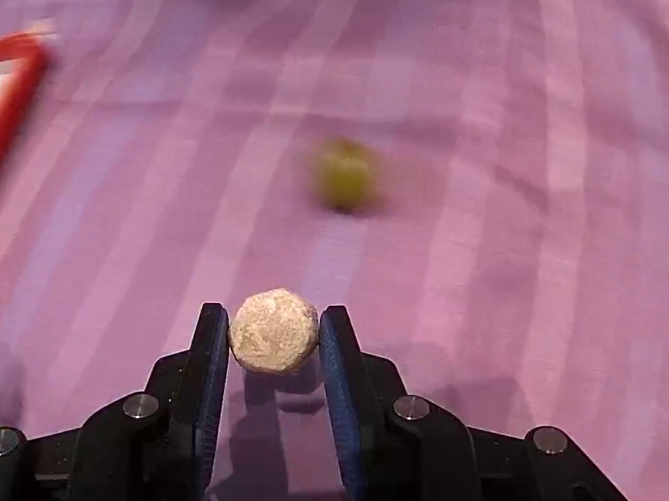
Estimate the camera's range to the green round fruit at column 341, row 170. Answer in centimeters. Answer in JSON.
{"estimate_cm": 17}

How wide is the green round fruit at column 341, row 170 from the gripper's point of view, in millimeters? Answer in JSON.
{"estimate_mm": 24}

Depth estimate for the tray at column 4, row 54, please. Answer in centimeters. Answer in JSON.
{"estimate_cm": 29}

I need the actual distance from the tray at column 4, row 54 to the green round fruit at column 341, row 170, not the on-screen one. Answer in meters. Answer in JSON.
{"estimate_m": 0.28}

